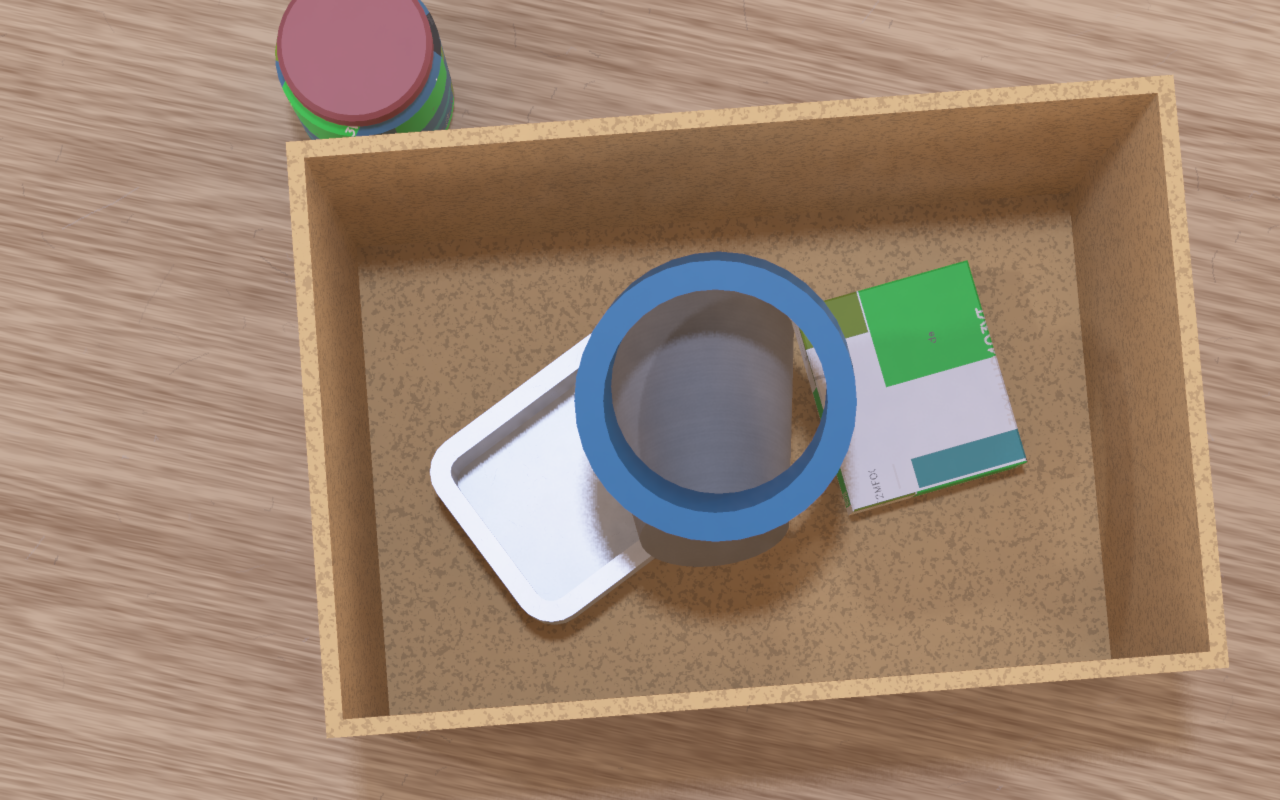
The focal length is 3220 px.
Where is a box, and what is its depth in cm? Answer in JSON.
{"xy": [919, 389], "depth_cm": 126.4}
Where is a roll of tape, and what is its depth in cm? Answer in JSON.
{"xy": [678, 500], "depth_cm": 110.6}
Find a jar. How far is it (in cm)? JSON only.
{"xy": [363, 68], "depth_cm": 118.7}
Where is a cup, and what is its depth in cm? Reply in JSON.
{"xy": [707, 407], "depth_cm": 115.2}
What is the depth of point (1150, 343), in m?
1.137
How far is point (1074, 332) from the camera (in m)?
1.296
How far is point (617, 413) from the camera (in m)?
1.172
